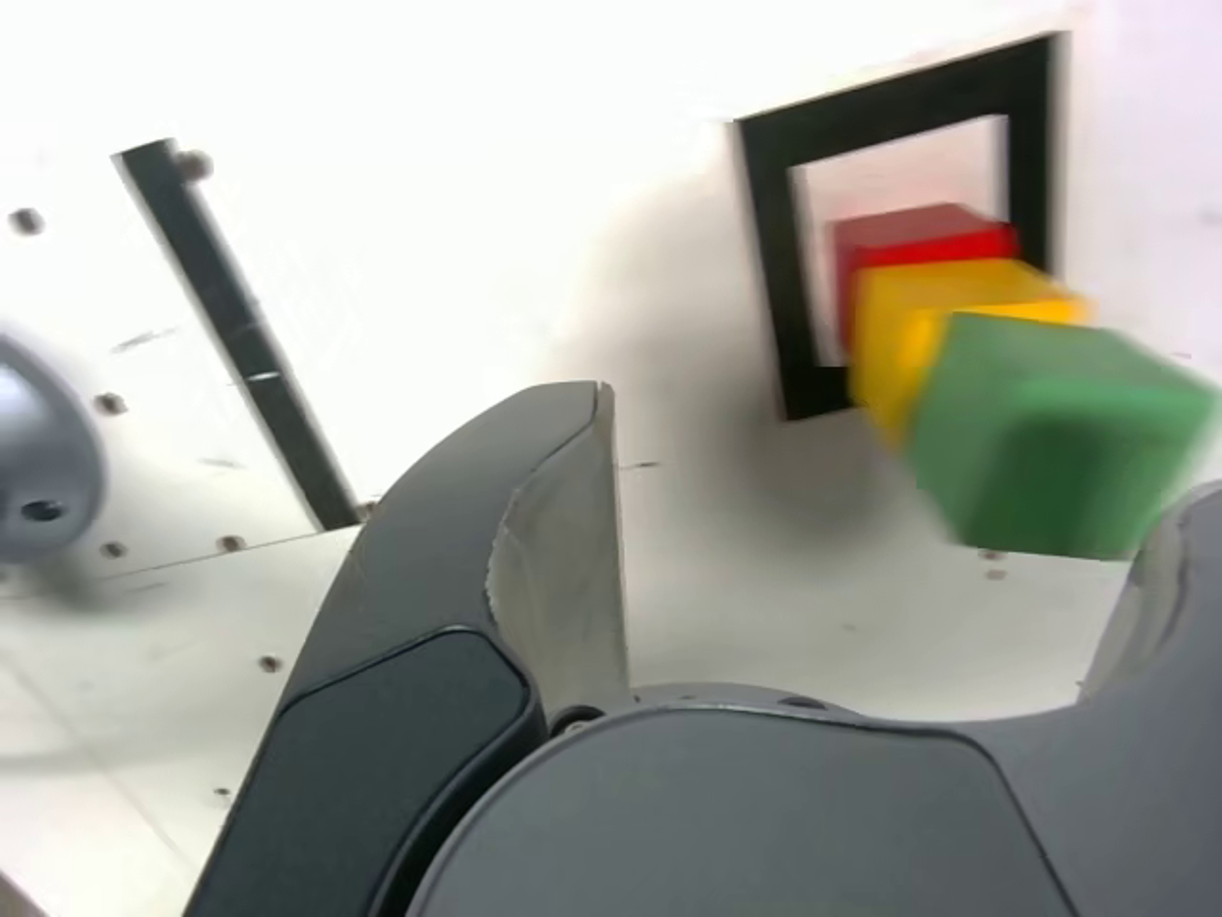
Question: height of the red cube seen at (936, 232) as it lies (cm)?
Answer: 4.0

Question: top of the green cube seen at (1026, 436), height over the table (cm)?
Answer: 12.9

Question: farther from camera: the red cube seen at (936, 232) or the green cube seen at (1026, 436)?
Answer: red cube

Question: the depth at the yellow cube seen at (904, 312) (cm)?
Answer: 17.9

